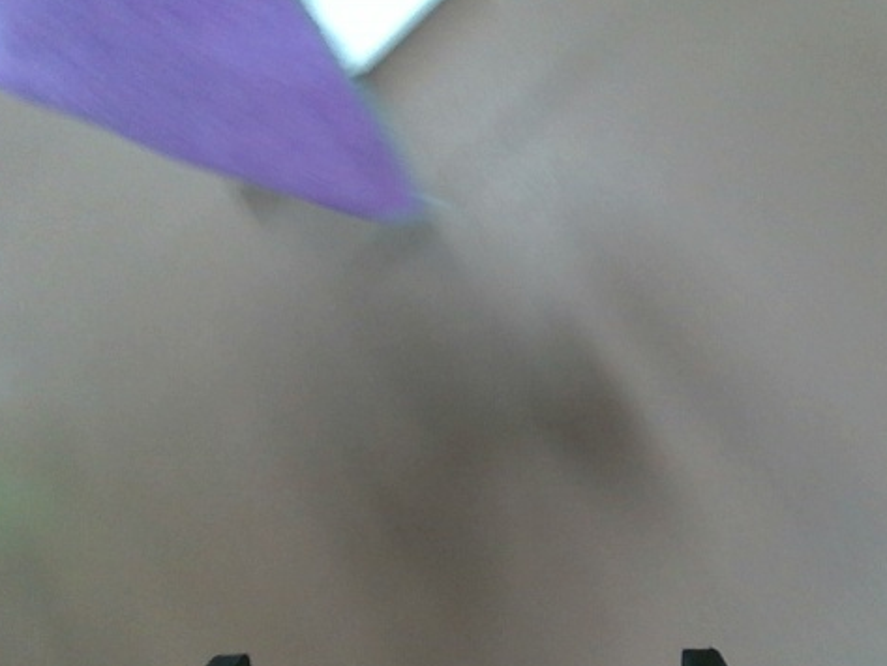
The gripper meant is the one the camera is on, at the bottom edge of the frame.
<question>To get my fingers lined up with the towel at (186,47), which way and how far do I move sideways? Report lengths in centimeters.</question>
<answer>9 centimetres left.</answer>
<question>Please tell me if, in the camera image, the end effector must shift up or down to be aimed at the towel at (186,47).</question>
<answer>Up.</answer>
